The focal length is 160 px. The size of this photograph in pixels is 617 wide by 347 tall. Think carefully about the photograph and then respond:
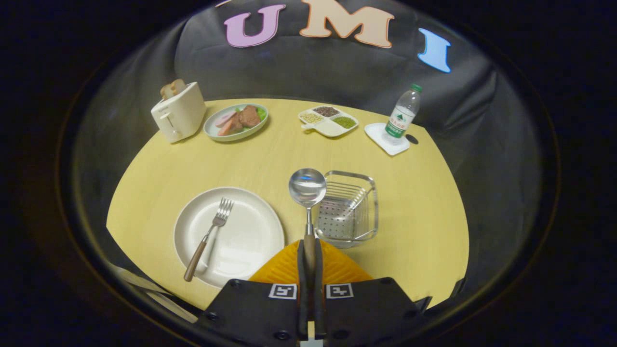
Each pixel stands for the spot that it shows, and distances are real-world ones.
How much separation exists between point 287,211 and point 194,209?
0.190 metres

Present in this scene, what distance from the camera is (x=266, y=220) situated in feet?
0.861

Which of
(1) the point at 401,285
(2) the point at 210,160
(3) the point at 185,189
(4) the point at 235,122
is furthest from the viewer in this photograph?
(4) the point at 235,122

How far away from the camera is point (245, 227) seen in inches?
9.96

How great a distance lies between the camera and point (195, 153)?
364mm

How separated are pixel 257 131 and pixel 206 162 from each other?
185 millimetres

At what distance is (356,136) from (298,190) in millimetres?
368

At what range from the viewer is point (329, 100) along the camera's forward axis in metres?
0.664

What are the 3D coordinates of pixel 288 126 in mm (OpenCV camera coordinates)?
(-74, -192, 466)

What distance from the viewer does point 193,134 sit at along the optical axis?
0.403 m

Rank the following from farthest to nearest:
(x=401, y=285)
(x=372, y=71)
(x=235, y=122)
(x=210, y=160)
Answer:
(x=372, y=71), (x=235, y=122), (x=210, y=160), (x=401, y=285)

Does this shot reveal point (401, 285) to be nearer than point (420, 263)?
Yes

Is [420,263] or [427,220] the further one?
[427,220]

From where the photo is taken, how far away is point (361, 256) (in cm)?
24.2

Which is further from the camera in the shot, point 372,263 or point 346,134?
point 346,134

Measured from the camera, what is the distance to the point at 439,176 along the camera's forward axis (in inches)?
15.14

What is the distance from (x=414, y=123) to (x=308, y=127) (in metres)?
0.569

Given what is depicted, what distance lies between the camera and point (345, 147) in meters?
0.422

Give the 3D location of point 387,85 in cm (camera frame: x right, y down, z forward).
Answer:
(32.8, -47.2, 50.6)

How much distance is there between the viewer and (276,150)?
0.394 meters

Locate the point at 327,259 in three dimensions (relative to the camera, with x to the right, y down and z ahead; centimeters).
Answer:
(1.1, 6.8, 10.4)

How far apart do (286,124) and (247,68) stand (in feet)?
1.484

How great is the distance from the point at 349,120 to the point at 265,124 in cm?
28.0
